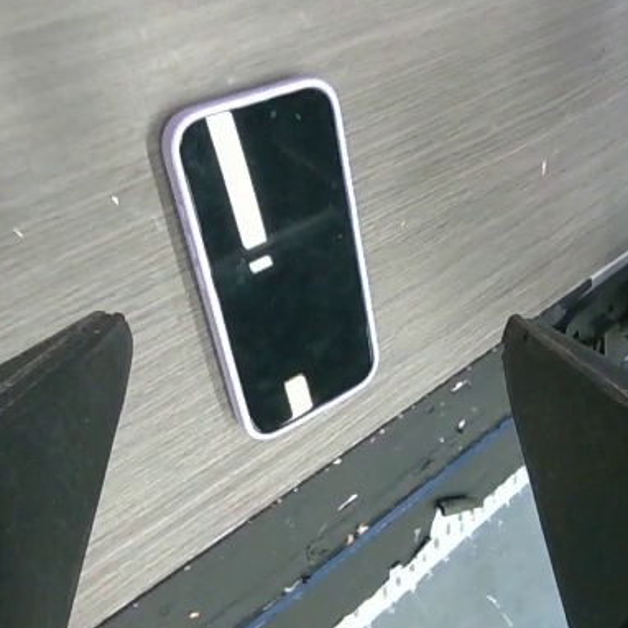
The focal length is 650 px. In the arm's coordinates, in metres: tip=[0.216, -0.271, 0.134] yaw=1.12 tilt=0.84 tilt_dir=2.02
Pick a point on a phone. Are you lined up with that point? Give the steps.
Phone: at (253, 158)
Going straight down, the gripper lands at: (135, 231)
Offset right in the picture ≈ 0.045 m
Offset up in the picture ≈ 0.025 m
Picture right, in the arm's axes = (cos(yaw), sin(yaw)) = (cos(1.12), sin(1.12)) = (0.436, 0.900)
Picture up, in the arm's axes = (-sin(yaw), cos(yaw)) = (-0.900, 0.436)
Move = offset right · picture right + offset up · picture up = 0.045 · (0.436, 0.900) + 0.025 · (-0.900, 0.436) = (-0.003, 0.051) m
New position = tip + move = (0.216, -0.271) + (-0.003, 0.051) = (0.213, -0.220) m
Length of the move = √((-0.003)² + 0.051²) = 0.051 m
Lined up (within 0.02 m)? 0.051 ≥ 0.02, so no
